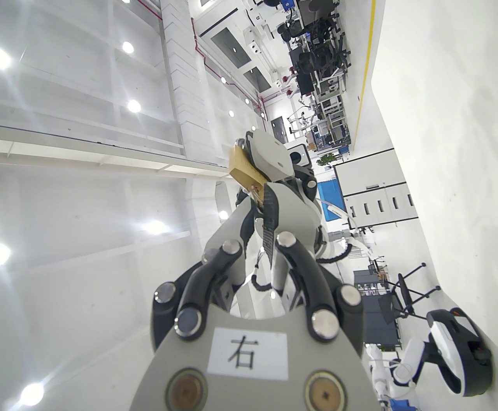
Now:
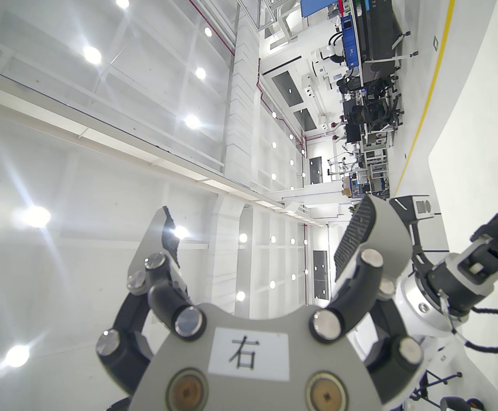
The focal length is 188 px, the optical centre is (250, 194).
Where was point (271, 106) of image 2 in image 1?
[218, 71]
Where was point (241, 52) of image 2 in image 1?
[168, 14]
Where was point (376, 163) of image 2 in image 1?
[333, 112]
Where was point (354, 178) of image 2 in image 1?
[316, 131]
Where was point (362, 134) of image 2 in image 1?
[314, 83]
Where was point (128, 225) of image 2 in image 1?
[98, 235]
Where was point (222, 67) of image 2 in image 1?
[151, 36]
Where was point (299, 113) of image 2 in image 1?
[250, 73]
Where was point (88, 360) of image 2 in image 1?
[105, 373]
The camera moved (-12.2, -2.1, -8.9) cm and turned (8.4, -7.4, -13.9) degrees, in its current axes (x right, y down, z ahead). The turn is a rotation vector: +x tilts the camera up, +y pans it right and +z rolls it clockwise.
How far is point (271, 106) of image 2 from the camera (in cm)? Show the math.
In image 1: (218, 71)
Lens distortion: small
With the camera's turn undone = (218, 71) rotated by (-8.4, 7.4, 13.9) degrees = (269, 106)
Parallax in x = 269 - 271 = -2 px, too small to triangulate
Depth by eye ≈ 729.2 cm
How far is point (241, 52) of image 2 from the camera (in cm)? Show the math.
In image 1: (168, 14)
Lens distortion: too large to triangulate
Depth by eye ≈ 589.0 cm
